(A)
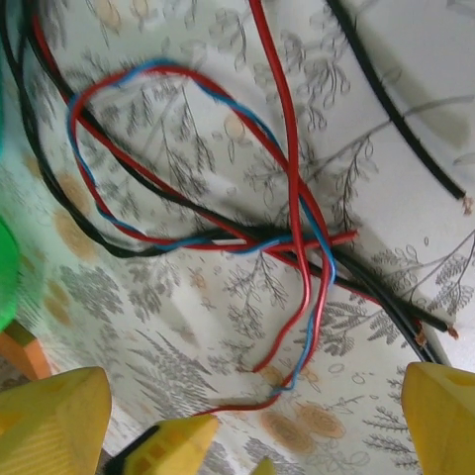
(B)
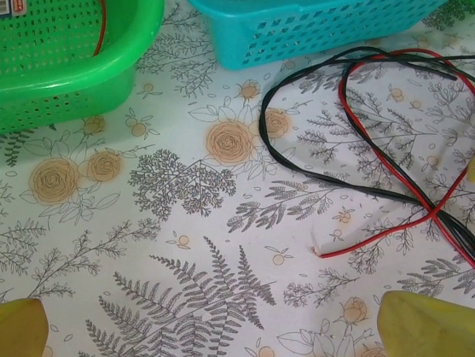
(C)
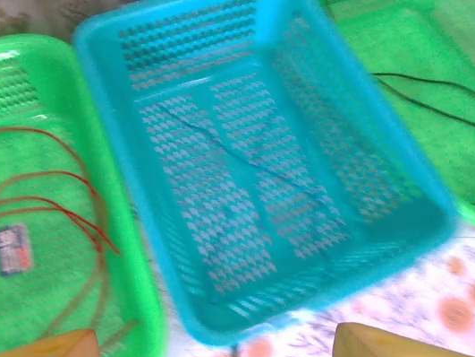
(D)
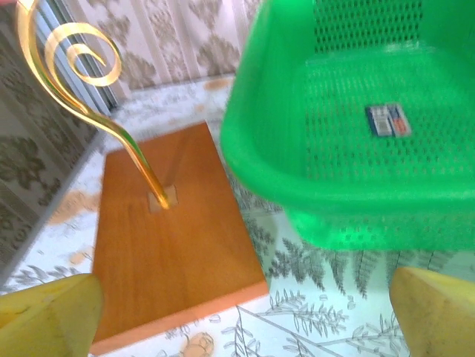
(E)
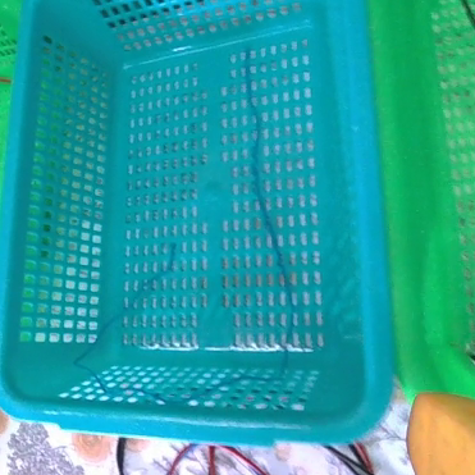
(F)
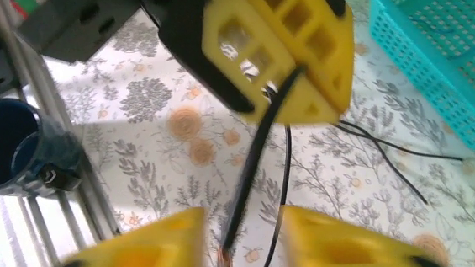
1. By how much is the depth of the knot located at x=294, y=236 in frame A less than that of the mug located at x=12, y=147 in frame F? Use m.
0.220
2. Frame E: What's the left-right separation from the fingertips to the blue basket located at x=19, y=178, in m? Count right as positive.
-0.126
